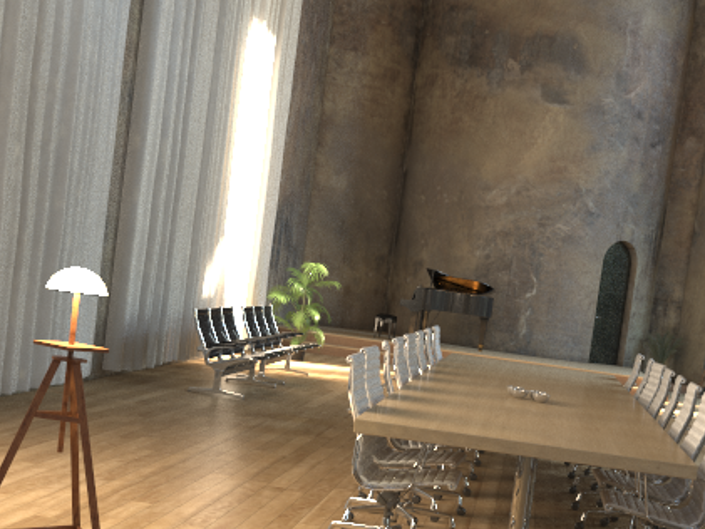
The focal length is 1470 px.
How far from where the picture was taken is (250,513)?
8.34 m

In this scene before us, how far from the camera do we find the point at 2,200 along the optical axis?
11.5 metres

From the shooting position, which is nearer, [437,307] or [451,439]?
[451,439]

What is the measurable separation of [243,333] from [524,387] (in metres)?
11.1

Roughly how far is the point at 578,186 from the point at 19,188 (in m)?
15.8

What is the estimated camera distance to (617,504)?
7.02 meters

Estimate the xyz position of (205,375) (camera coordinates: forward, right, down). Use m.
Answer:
(17.11, -1.67, 1.28)

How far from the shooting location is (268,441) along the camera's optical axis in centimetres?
1176

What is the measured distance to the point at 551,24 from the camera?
2622 cm

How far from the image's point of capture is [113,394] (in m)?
13.8

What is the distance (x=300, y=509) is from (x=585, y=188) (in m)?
18.4

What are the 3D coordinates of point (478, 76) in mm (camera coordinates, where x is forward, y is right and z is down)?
(26683, 2252, -3327)

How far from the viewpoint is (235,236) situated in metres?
20.0

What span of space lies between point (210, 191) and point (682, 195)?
12413mm

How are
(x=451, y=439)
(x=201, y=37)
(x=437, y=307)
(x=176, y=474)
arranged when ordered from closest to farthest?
(x=451, y=439)
(x=176, y=474)
(x=201, y=37)
(x=437, y=307)

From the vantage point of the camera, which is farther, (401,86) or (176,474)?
(401,86)

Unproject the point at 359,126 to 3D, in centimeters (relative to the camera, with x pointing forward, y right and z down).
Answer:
(2726, 15, -246)

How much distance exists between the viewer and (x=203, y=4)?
16792mm

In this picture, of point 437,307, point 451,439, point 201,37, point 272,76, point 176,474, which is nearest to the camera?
point 451,439

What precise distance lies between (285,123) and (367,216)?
520 cm

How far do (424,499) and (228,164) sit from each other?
1014cm

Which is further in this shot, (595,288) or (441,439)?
(595,288)

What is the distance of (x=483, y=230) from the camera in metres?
26.4
